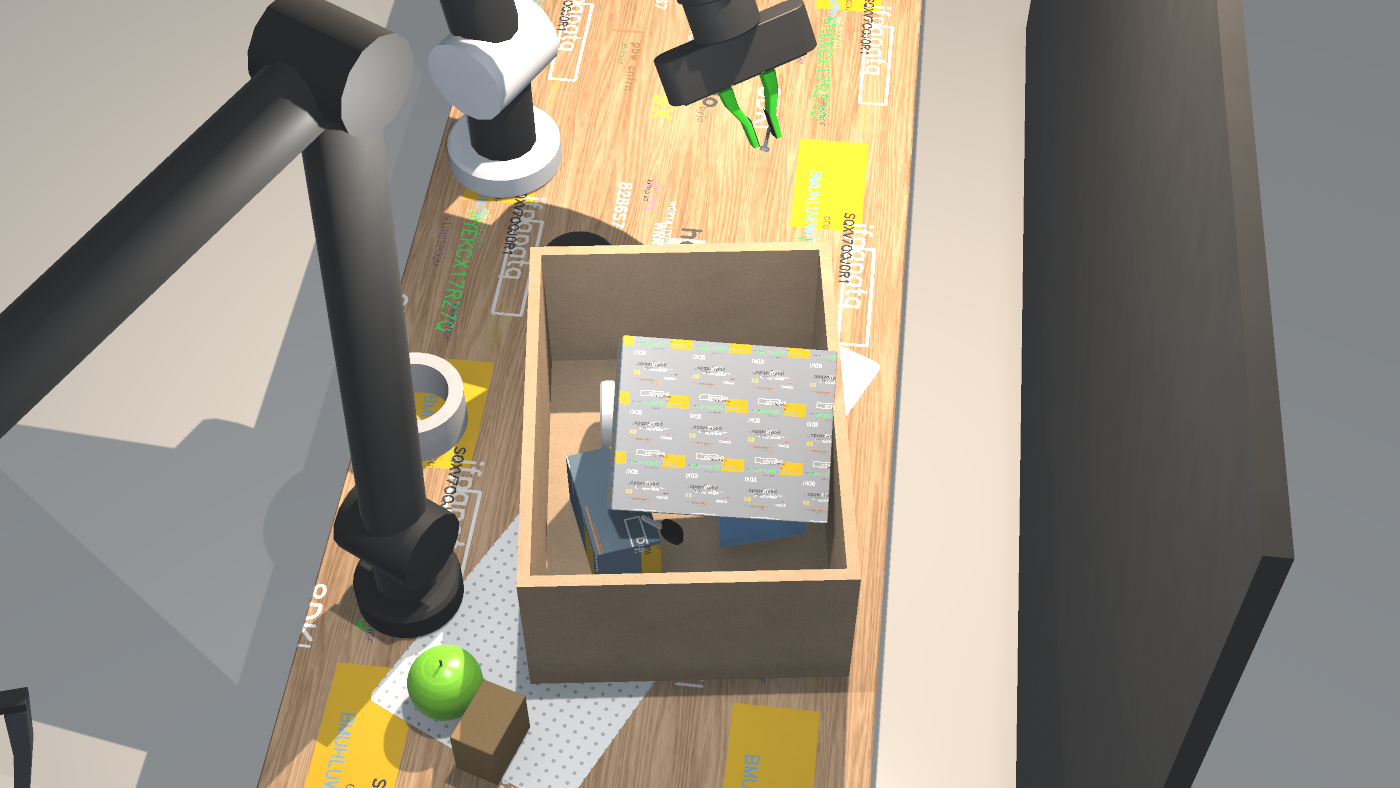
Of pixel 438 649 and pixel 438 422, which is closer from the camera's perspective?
pixel 438 649

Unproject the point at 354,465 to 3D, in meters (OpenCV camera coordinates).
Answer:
(-0.302, 0.063, 1.640)

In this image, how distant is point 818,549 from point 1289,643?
1.000m

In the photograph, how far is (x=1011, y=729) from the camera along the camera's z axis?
2.476m

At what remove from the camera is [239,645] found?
2.556 metres

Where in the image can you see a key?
(667, 529)

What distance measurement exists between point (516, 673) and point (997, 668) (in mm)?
961

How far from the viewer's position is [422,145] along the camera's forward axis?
3151mm

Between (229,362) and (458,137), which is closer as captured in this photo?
(458,137)

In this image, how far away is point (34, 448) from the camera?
9.062 ft

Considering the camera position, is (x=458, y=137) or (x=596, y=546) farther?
(x=458, y=137)

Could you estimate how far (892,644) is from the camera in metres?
2.555

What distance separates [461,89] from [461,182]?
0.469 ft

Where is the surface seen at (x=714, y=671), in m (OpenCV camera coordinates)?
(0.014, 0.259, 1.753)

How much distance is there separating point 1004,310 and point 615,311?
1.135m

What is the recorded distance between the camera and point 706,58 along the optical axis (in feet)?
6.033

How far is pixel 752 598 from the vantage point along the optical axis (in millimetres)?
1654

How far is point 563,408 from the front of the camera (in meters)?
1.961
